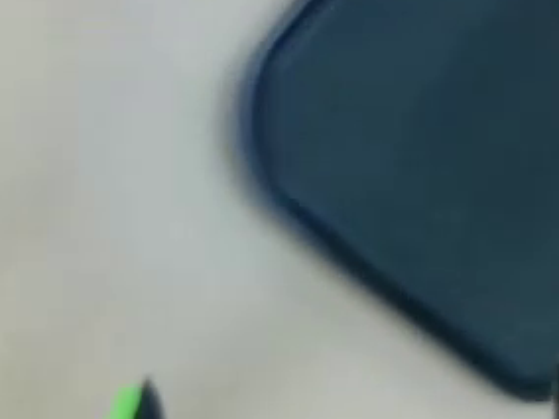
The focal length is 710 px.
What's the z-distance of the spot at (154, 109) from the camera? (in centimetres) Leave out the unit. 32.2
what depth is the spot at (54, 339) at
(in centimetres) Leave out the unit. 31.1
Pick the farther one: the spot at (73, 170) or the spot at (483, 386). spot at (483, 386)
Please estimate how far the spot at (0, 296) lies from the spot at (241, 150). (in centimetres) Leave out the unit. 12.8
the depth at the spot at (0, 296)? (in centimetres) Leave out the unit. 30.5
